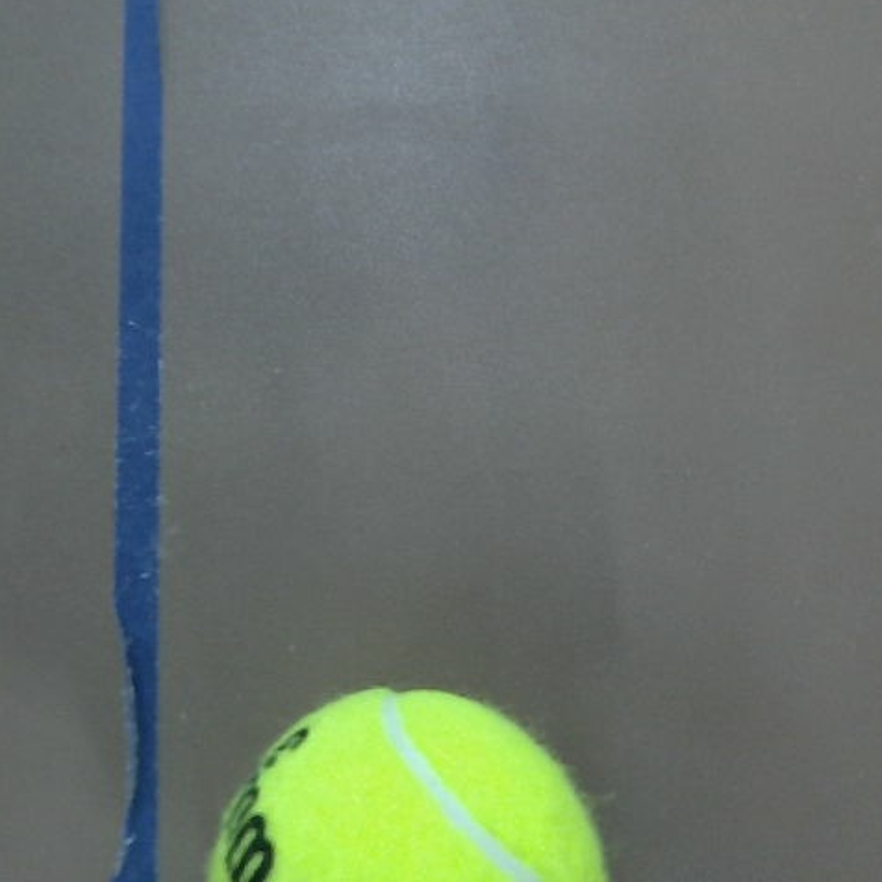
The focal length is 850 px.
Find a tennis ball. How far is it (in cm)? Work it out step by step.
Position in the image: (417, 784)
Edges: (245, 785), (571, 785)
Apparent size = 571 - 245 = 326 px
Real size ≈ 6.1 cm
Depth = focal length · real size / apparent size = 850 · 6.1 / 326 = 15.9 cm
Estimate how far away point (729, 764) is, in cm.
19.5
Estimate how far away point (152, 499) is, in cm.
20.0
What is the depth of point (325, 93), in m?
0.221
